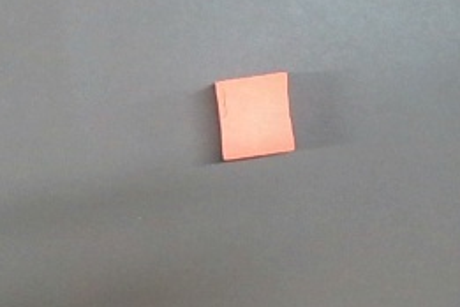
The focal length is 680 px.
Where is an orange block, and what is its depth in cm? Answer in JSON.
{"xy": [256, 126], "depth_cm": 56.2}
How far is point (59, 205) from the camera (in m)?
0.62
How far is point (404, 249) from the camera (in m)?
0.62
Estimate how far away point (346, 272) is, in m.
0.63
